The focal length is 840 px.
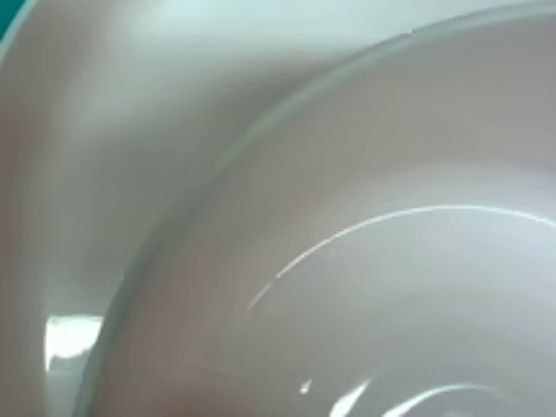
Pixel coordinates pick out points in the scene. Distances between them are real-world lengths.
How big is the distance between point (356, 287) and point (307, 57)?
38 mm

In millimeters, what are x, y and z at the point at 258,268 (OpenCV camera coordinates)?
(-3, 9, 130)

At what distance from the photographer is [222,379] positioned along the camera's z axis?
5.04 inches

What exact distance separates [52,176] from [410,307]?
5.8 cm

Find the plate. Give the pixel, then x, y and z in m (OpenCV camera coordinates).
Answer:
(109,11), at (-0.026, -0.031, 0.128)

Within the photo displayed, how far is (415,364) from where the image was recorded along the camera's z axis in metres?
0.135

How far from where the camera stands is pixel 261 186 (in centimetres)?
12.6

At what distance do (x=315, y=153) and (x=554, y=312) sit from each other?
4.3cm

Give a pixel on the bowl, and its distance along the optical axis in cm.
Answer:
[469,346], 13.6 cm

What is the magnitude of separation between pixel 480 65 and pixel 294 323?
0.046m

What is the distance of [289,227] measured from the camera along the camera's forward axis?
0.130 m

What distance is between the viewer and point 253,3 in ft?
0.450

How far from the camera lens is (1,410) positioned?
121mm

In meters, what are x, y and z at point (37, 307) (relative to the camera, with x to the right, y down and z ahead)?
(-0.038, 0.016, 0.129)

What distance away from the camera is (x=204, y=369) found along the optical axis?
12.7 centimetres

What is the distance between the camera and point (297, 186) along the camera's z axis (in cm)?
12.8
